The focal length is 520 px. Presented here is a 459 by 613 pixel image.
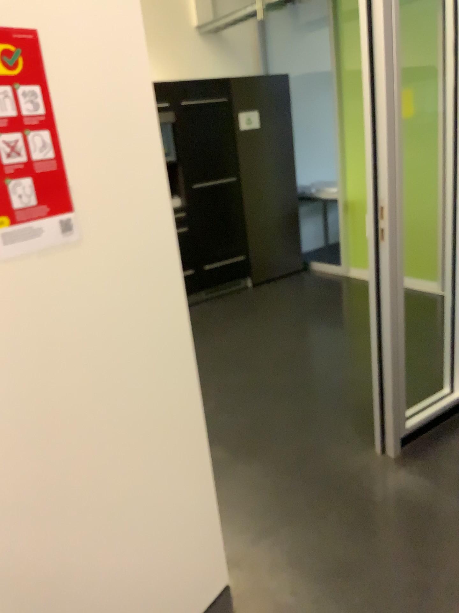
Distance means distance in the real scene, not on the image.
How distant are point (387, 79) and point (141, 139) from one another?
103 cm

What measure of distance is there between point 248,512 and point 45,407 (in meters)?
1.21

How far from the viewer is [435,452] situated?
2.27 meters

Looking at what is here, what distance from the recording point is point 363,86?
3598 millimetres

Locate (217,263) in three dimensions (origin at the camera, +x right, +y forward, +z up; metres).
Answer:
(-0.10, 4.76, 0.33)

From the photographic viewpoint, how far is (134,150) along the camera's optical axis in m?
1.24

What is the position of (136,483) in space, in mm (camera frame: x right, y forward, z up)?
(-237, 1339, -473)

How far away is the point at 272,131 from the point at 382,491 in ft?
11.9

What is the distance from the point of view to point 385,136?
1868 millimetres

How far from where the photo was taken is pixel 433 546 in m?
1.79

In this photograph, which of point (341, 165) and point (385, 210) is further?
point (341, 165)

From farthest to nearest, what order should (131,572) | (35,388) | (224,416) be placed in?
(224,416) → (131,572) → (35,388)

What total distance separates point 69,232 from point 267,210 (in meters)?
3.98

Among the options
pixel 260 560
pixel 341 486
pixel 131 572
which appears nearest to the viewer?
pixel 131 572

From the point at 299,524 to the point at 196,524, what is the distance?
55cm

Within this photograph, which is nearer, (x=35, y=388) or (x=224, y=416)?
(x=35, y=388)

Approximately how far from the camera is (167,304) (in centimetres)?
137

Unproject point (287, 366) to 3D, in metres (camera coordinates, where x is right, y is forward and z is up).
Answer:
(0.37, 3.30, -0.42)

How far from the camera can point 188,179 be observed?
14.5 ft

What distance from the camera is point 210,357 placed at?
357cm

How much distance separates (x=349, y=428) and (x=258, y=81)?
11.2 ft

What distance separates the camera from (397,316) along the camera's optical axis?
2.11 meters

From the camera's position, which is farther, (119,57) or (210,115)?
(210,115)
